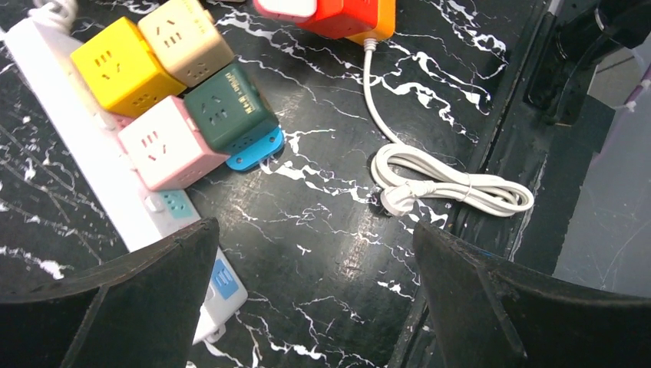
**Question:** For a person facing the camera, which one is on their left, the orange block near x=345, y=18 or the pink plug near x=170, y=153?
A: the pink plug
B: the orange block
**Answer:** B

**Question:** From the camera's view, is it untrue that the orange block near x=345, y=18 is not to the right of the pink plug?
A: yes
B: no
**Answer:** A

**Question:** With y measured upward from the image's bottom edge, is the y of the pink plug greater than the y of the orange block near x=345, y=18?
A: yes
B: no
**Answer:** B

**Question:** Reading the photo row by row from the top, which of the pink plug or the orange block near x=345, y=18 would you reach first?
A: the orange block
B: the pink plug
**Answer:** A

